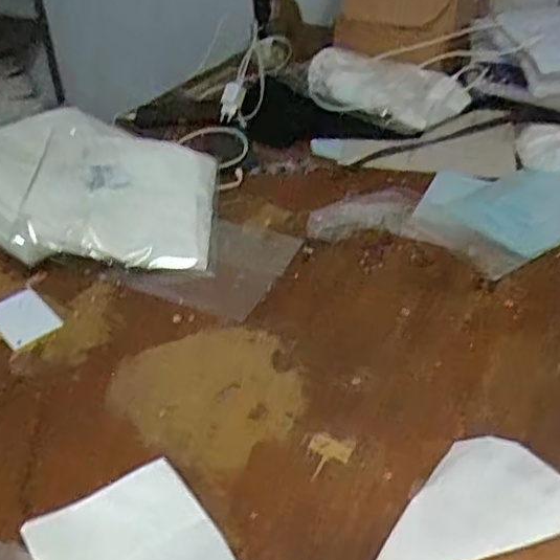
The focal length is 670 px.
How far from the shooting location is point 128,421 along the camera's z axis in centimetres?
73.2

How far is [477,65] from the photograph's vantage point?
49.01 inches

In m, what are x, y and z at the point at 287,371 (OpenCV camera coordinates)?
(0.008, 0.107, 0.781)

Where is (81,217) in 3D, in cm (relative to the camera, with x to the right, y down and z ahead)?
(-25.6, -8.1, 85.7)

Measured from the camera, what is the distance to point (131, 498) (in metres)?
0.64

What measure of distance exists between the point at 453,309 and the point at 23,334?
0.55 metres

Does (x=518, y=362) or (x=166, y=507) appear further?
(x=518, y=362)

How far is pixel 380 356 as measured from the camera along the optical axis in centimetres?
82.2

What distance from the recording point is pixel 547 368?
815 mm

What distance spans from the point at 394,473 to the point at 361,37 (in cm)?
104.3

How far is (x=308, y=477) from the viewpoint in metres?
0.67

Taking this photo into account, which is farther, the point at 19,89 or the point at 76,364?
the point at 19,89

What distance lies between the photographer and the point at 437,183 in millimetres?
1053

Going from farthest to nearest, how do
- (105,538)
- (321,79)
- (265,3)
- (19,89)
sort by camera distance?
(19,89)
(321,79)
(265,3)
(105,538)

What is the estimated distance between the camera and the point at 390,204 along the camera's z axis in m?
1.05

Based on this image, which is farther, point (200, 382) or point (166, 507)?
point (200, 382)

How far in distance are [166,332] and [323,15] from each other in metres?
0.83

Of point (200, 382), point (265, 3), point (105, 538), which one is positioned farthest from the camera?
point (265, 3)

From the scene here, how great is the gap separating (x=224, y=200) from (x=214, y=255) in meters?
0.12

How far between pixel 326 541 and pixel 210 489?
0.12 metres

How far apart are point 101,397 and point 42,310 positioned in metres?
0.17

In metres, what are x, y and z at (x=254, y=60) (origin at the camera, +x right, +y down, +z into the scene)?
(-0.046, -0.396, 1.215)

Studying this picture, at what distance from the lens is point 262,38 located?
1171mm
